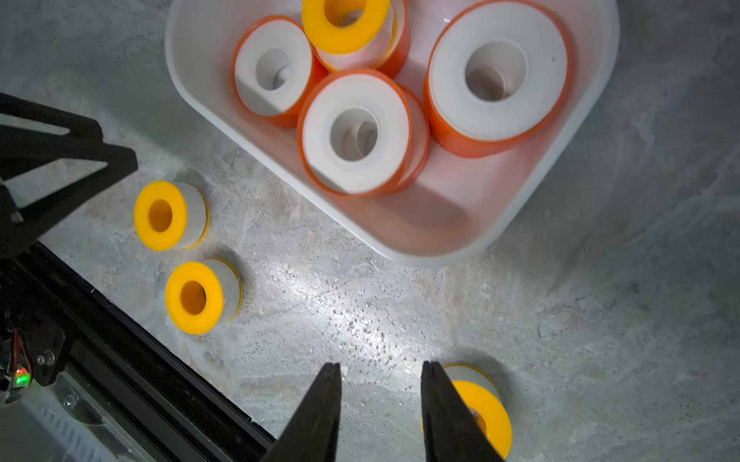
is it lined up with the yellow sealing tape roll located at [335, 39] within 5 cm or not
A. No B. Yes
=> A
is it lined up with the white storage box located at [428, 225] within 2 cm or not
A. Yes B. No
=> B
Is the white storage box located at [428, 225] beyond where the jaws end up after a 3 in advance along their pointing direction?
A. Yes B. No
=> A
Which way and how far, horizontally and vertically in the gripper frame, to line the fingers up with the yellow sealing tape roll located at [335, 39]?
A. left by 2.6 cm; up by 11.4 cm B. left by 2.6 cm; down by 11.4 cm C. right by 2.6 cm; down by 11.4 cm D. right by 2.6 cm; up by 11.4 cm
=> A
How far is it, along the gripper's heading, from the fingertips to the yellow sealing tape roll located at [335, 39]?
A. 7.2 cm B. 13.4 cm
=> B
